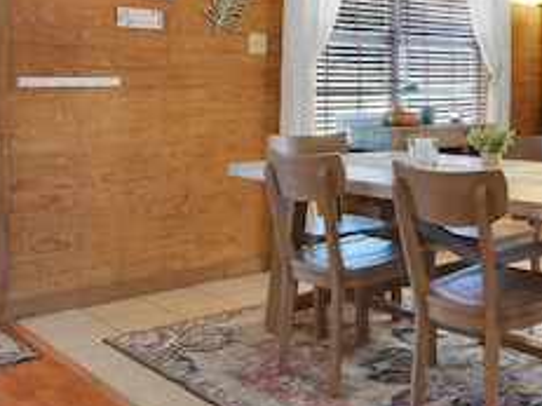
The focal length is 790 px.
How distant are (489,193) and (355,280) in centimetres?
88

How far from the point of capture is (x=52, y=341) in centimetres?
391

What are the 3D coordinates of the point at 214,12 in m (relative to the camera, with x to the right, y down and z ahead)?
(-0.31, -1.11, 4.63)

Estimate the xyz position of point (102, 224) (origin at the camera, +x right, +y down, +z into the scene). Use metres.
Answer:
(-0.85, 0.09, 4.44)

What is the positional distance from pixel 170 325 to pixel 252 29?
1.82 m

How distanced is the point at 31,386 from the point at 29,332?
70 cm

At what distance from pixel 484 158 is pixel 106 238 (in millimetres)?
2191

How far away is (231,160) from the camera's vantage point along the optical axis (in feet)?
15.9

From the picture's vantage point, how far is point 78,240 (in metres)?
4.39

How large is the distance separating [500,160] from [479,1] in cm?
286

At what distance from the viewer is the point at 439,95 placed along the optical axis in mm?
5893

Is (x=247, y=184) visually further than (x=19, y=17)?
Yes

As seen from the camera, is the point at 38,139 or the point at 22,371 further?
the point at 38,139

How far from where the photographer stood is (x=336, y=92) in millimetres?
5291

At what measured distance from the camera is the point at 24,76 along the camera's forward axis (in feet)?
13.5

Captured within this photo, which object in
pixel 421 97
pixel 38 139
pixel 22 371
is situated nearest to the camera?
pixel 22 371

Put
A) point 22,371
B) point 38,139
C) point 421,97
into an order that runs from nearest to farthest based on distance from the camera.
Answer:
point 22,371
point 38,139
point 421,97

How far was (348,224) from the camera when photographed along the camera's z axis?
409 centimetres

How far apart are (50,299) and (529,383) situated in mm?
2476

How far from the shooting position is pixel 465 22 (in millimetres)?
5960

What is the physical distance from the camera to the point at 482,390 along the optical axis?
2963mm

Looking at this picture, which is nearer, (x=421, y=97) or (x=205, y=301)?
(x=205, y=301)

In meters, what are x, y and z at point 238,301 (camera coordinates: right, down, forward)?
(-0.15, 0.51, 4.41)
